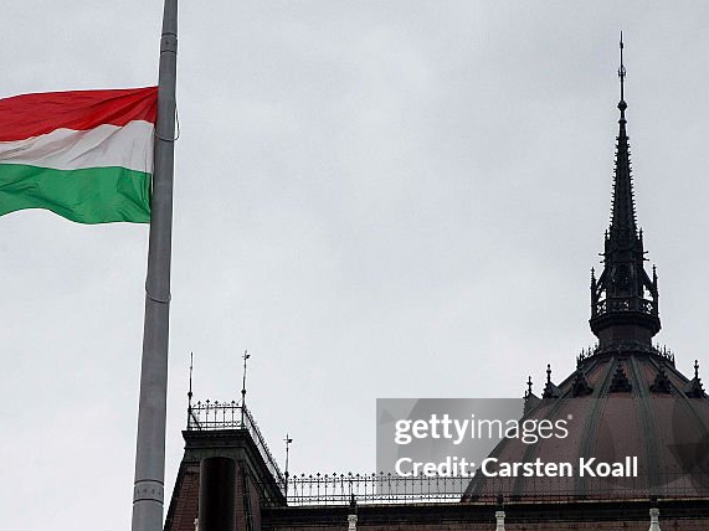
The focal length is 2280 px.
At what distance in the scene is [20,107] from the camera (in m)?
29.1

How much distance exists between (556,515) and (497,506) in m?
1.94

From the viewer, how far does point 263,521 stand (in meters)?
74.1

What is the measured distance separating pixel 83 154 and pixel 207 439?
45.9 meters

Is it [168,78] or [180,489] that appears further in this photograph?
[180,489]

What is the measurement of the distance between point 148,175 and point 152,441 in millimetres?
4042

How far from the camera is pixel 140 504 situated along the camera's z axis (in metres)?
26.0

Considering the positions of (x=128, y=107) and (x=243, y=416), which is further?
(x=243, y=416)

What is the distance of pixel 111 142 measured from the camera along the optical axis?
28.5 m

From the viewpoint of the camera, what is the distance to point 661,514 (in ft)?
239

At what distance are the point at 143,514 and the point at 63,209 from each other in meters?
4.69

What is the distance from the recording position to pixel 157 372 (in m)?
26.3

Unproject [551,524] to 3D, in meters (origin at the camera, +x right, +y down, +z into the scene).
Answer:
(6.29, 8.26, 73.03)

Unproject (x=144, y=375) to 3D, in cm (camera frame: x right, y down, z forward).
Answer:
(-243, 127, 2635)

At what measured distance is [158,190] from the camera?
2750cm

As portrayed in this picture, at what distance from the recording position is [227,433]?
242 feet

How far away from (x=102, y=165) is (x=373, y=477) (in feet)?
158

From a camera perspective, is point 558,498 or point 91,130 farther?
point 558,498

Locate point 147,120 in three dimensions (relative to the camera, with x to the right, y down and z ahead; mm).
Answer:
(-2591, -1809, 28496)

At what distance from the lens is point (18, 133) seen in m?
28.7

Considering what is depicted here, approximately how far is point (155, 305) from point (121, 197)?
230 centimetres
